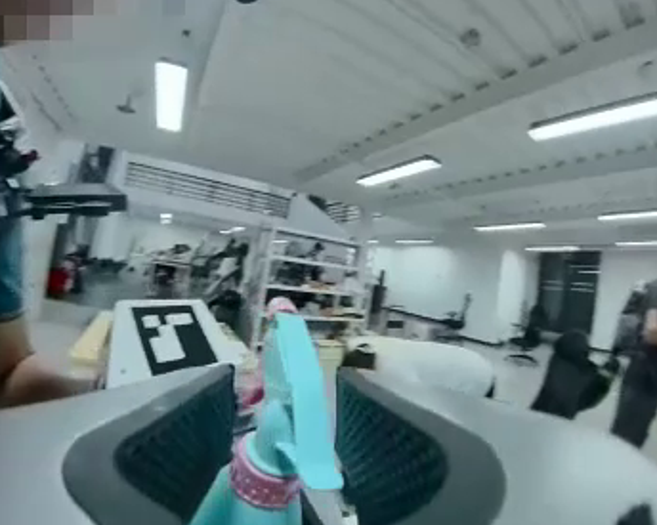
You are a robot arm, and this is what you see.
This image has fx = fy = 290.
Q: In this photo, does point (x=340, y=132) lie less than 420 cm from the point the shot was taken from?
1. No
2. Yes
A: 2. Yes
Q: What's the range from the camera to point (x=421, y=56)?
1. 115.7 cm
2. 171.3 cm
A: 2. 171.3 cm
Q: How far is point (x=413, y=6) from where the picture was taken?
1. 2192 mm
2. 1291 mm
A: 2. 1291 mm
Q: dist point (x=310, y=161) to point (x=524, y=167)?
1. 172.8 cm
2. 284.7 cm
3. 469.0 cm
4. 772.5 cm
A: 2. 284.7 cm
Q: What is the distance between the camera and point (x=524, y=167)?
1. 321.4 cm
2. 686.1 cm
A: 1. 321.4 cm
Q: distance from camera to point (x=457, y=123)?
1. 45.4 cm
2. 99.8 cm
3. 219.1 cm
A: 3. 219.1 cm
